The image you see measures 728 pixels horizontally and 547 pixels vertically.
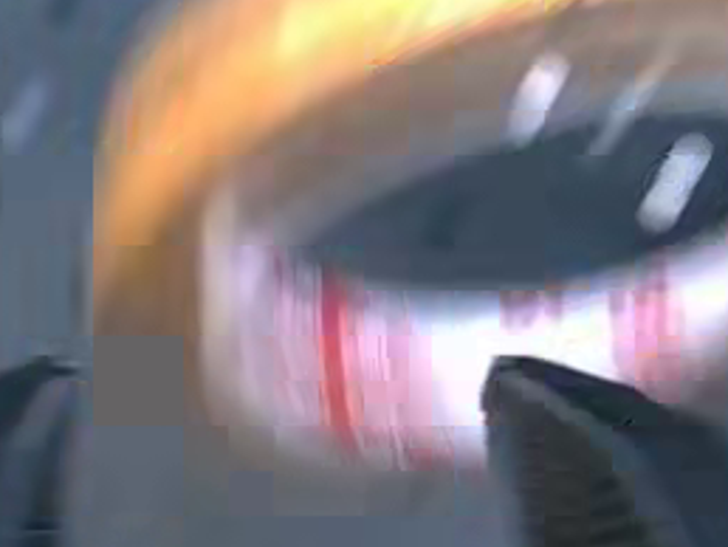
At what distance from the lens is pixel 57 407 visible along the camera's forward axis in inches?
3.27

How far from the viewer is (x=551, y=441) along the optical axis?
0.090m

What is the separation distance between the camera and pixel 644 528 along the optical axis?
0.073 m

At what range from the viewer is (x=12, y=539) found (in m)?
0.066

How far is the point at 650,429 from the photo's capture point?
0.082 m

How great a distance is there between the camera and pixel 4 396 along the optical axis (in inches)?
3.23

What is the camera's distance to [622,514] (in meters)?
0.077

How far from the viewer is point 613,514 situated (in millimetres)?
78
